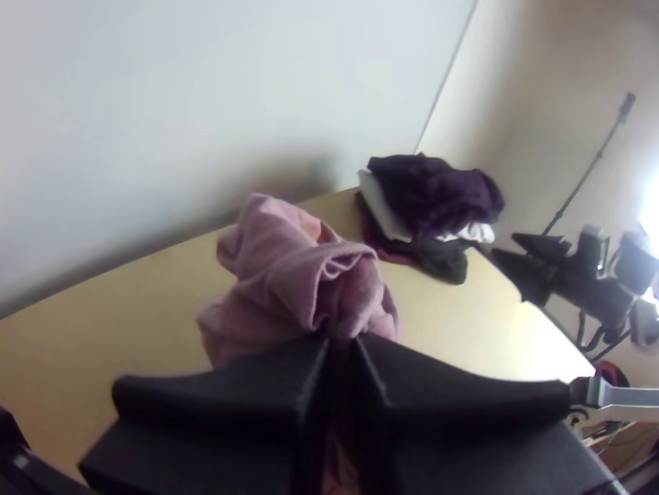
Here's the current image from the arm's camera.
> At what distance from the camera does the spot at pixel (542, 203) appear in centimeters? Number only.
132.8
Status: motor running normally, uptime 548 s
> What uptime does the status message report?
548 s
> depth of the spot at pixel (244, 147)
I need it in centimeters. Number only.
61.7
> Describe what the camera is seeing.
A black gripper is closed on a crumpled piece of fabric above a pale, wood-coloured table. Behind it, near the far edge of the table, is a pile of cloth in dark and light colours. A plain wall runs along the back, and other dark equipment is visible on the right.
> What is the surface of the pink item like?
Creased and wrinkled
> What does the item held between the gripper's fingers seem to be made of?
Soft fabric
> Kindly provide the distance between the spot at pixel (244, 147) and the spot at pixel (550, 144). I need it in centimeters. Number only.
142.6
